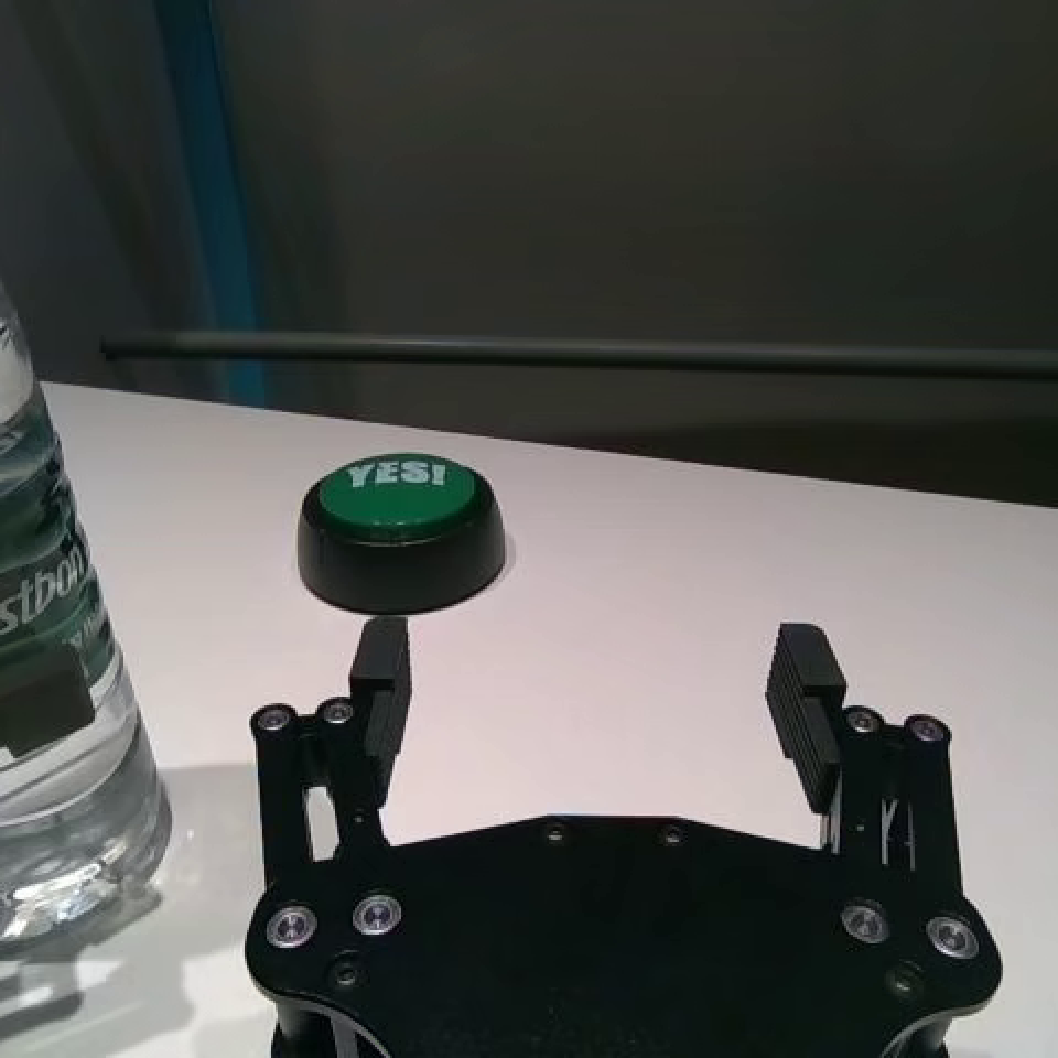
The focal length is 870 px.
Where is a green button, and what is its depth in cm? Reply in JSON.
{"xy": [404, 497], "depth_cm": 34.9}
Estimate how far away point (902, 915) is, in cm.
10.8
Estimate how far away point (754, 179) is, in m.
0.802
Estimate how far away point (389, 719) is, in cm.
14.9
